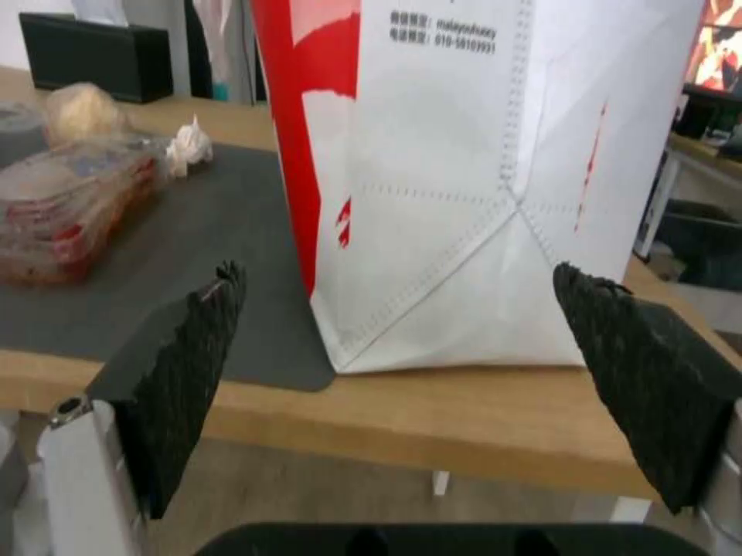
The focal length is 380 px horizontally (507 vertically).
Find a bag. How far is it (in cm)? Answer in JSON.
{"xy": [464, 192], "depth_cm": 21.9}
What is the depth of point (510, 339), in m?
0.251
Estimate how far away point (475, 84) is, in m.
0.205
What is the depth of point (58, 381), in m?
0.226
